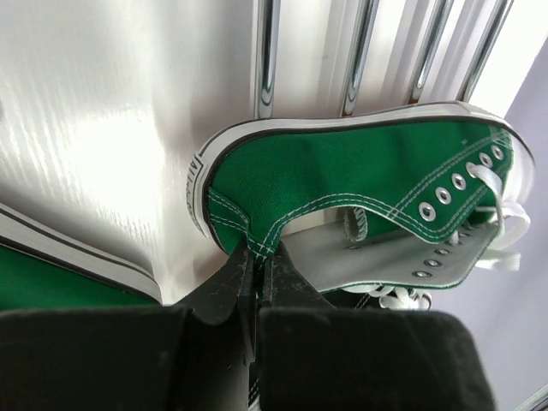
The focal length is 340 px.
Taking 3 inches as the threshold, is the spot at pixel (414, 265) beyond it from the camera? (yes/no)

yes

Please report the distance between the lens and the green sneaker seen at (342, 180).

5.7 inches

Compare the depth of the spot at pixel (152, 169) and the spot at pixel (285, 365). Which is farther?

the spot at pixel (152, 169)

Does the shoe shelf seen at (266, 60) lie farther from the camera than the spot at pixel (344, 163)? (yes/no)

yes

